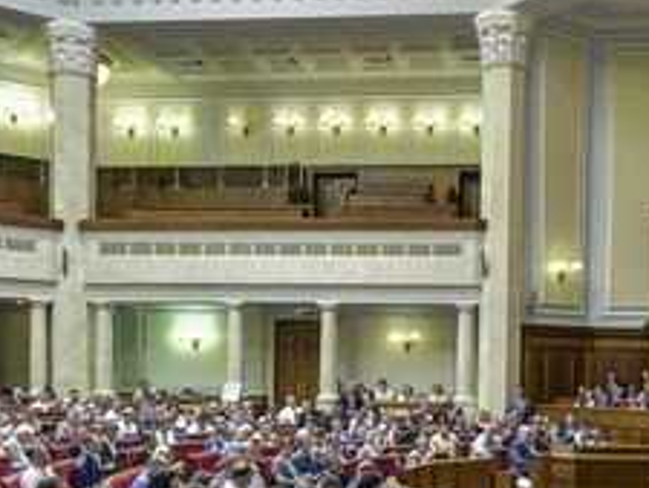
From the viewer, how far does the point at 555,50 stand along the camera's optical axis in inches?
747

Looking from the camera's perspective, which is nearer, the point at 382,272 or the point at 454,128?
the point at 382,272

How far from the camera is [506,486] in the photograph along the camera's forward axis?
11.5m

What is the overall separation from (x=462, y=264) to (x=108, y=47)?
9.09m

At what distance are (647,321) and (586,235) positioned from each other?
2019 millimetres

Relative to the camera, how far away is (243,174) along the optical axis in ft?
77.9

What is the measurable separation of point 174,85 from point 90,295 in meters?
7.45

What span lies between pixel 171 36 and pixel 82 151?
317 centimetres

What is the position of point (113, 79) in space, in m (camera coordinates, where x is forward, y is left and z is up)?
(23.65, 5.16, 4.01)

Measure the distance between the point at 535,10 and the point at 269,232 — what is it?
245 inches

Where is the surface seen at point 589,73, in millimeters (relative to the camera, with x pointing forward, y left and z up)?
(19588, -5080, 3280)

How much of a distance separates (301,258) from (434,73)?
23.8 feet

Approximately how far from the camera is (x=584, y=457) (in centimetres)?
980

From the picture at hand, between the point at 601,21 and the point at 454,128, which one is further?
the point at 454,128

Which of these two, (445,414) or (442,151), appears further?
(442,151)

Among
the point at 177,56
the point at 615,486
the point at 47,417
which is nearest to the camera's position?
the point at 615,486

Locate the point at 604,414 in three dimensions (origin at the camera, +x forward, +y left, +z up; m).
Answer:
(15.56, -4.30, -2.65)

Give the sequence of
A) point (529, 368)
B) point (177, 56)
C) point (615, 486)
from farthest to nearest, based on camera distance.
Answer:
1. point (177, 56)
2. point (529, 368)
3. point (615, 486)

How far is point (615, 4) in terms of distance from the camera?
19365 millimetres

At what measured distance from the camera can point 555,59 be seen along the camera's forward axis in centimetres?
1897

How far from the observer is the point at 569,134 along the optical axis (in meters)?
19.2

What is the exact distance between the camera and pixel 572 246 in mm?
19089

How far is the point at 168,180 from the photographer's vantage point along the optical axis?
23759mm
